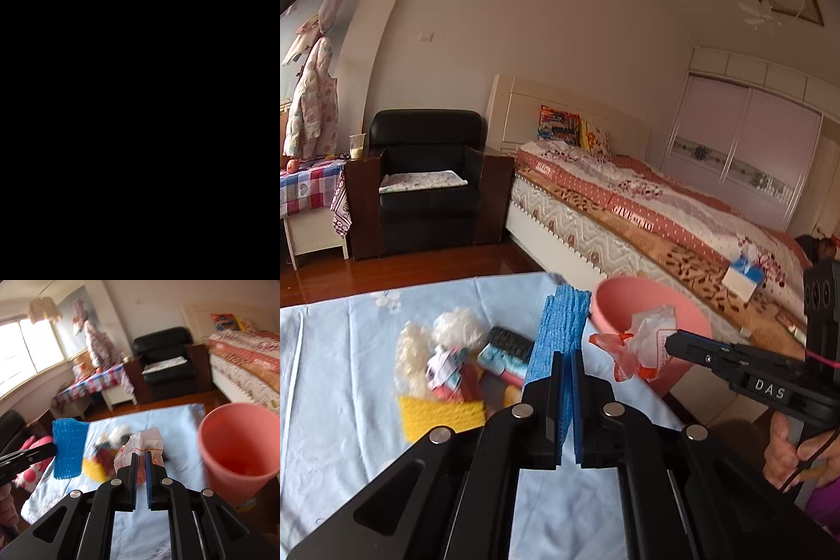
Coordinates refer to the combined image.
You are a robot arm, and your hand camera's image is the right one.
(1) Does the camera see the point at column 750, row 134 from a shorter distance than the bedspread seen at column 656, row 202?
a) Yes
b) No
Solution: b
(2) Does the camera see the armchair seen at column 430, row 204 from a shorter distance than the point at column 698, row 146?
a) No
b) Yes
Solution: b
(3) Does the camera see the point at column 737, row 318 from a shorter distance than the point at column 603, row 250?
a) Yes
b) No
Solution: a
(4) Does the camera see the point at column 747, row 367 from a shorter distance than the point at column 546, row 484?
a) Yes
b) No
Solution: a
(5) Say the depth of the point at column 753, row 324.
a) 113.3 centimetres
b) 232.6 centimetres
c) 55.2 centimetres
Solution: c
(6) Could you work out the distance between the bedspread seen at column 656, row 202 and the armchair seen at column 430, row 204?
a) 59.2 centimetres
b) 338.9 centimetres
c) 189.5 centimetres
d) 105.9 centimetres
Solution: d
